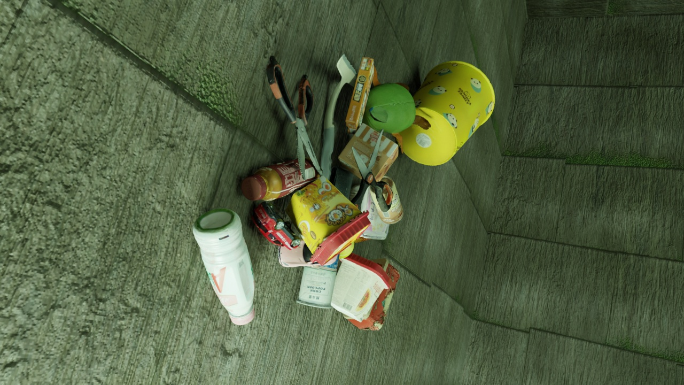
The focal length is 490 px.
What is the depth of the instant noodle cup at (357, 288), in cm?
113.5
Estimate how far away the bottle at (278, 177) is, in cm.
84.5
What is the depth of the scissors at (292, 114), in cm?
86.2
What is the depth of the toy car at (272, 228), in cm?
85.4
